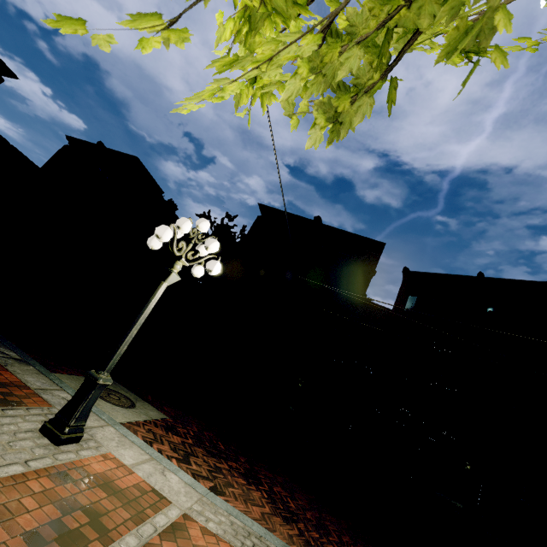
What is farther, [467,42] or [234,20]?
[234,20]

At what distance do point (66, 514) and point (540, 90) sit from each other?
11059 centimetres

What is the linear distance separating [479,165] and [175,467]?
10228 cm

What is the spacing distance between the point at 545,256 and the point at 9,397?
97845 millimetres

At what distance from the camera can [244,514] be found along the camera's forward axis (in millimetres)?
4461

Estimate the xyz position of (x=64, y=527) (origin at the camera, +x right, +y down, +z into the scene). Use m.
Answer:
(-1.87, 2.27, 2.45)

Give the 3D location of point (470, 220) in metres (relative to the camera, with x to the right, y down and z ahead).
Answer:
(57.26, -15.53, 79.50)

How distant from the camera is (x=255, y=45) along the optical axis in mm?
846

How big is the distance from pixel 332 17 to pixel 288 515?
6935 millimetres

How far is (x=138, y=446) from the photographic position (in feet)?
14.6

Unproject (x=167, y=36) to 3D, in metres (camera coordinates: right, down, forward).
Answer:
(-0.27, -0.61, 0.70)

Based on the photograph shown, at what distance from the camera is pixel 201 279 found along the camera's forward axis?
18172 mm

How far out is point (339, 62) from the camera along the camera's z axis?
36.4 inches

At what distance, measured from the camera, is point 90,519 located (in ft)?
8.78

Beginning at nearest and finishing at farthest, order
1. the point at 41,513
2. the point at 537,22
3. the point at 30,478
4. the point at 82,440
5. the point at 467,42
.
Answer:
the point at 467,42, the point at 41,513, the point at 30,478, the point at 82,440, the point at 537,22

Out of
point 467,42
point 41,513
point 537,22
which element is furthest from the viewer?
point 537,22

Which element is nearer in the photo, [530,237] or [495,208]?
[530,237]

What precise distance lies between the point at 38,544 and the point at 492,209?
10031 centimetres

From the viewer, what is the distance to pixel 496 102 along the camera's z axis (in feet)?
250

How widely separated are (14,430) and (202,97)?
440 centimetres

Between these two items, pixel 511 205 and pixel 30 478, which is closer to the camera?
pixel 30 478

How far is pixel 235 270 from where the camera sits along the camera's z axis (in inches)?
749

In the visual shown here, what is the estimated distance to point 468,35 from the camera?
68 centimetres
